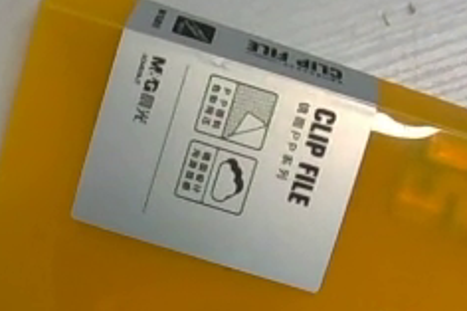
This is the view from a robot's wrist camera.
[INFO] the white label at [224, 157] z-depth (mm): 204
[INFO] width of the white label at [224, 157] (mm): 69
